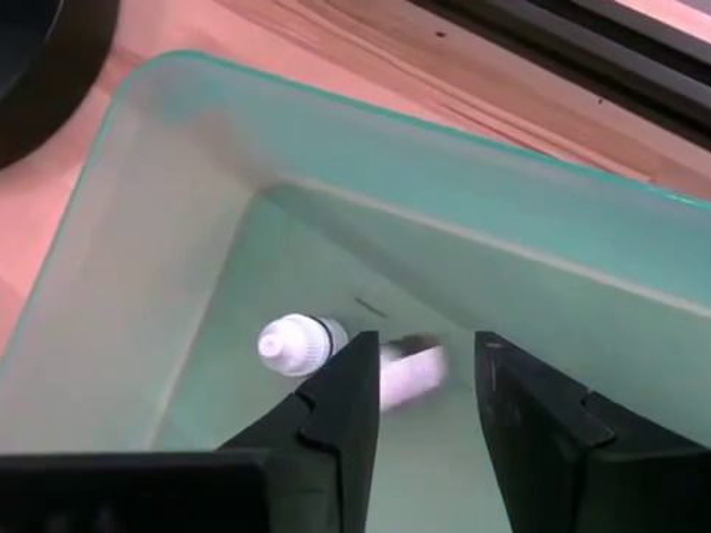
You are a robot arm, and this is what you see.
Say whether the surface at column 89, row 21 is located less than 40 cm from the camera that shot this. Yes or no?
yes

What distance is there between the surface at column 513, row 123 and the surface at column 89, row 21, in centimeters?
17.8 cm

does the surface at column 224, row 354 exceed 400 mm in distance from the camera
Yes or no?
no

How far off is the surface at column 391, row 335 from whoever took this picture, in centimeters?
17.0 cm

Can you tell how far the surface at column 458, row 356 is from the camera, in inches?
6.4 in

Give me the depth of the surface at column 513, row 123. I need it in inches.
6.7 in

